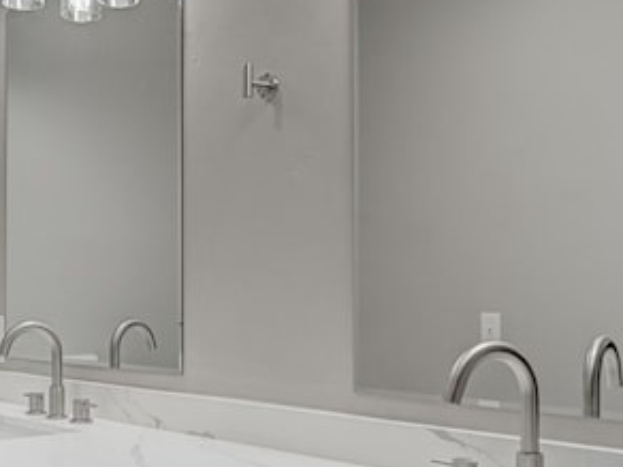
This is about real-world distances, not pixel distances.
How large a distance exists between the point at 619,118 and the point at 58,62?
5.11 feet

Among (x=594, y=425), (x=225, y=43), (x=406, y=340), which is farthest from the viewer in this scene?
(x=225, y=43)

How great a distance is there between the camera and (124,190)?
7.39 ft

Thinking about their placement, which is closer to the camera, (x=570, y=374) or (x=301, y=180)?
(x=570, y=374)

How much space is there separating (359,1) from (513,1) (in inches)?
12.1

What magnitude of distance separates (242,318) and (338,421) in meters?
0.35

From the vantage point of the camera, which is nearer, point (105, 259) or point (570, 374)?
point (570, 374)

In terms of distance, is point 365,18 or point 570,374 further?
point 365,18

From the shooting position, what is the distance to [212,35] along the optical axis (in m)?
2.06

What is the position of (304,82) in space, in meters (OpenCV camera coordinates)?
(-0.02, -0.28, 1.84)

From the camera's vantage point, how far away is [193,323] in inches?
81.3

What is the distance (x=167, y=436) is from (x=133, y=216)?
1.74 ft

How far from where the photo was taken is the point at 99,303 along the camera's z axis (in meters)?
2.33

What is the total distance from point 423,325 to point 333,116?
16.6 inches

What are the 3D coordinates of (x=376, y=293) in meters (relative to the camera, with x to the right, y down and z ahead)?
(0.11, 0.10, 1.70)

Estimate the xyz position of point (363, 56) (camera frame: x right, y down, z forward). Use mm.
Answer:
(89, -308, 1735)

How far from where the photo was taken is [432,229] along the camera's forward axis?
5.33 feet

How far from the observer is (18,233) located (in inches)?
103

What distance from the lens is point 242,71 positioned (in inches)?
77.9

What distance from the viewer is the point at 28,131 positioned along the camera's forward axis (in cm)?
260

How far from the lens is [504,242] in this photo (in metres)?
1.53

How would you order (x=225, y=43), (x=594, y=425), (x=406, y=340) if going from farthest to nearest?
(x=225, y=43), (x=406, y=340), (x=594, y=425)

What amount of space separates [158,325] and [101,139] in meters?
0.50
